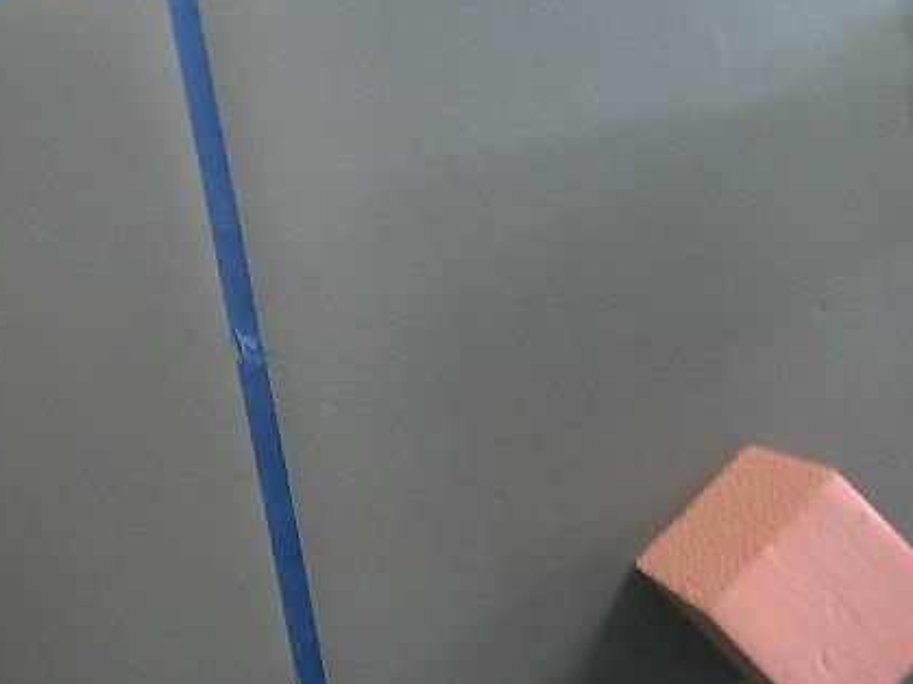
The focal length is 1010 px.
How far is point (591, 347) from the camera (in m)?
0.356
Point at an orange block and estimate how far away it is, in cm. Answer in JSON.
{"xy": [787, 569], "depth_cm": 30.5}
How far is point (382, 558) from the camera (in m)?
0.349
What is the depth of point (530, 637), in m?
0.356
